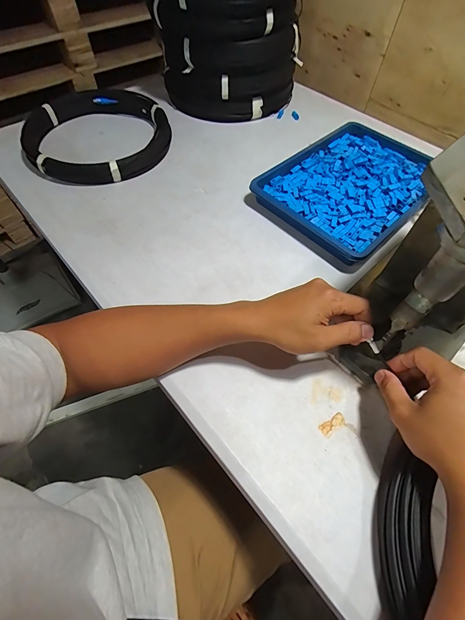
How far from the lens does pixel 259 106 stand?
0.664 meters

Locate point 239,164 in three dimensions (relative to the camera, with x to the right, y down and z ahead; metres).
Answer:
(0.014, -0.298, 0.606)

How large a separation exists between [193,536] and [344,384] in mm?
274

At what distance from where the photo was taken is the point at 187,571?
14.11 inches

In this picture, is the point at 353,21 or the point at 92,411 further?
the point at 92,411

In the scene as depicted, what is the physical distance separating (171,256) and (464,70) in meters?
0.738

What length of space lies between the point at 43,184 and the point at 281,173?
1.437 ft

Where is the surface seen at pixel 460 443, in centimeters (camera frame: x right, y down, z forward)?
(18.1, 10.6, 23.6)

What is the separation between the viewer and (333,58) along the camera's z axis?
31.38 inches

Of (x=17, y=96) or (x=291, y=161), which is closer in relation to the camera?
(x=291, y=161)

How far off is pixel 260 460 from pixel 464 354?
30.9 centimetres

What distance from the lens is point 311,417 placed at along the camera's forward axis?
0.349 meters

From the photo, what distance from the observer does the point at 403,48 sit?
67.5 centimetres

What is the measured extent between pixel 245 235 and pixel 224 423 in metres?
0.307

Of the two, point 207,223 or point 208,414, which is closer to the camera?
point 208,414

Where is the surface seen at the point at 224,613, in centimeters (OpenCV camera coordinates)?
(-1.0, 39.1, 38.1)

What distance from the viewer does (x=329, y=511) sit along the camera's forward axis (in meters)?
0.297

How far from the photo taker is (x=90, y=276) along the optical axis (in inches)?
17.11

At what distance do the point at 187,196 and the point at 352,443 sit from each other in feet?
1.543

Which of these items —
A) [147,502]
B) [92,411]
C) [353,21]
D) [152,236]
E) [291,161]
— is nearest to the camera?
[147,502]

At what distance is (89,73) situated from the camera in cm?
115.4

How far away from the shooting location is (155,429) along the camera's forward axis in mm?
986

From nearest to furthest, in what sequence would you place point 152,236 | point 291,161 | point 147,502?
1. point 147,502
2. point 152,236
3. point 291,161
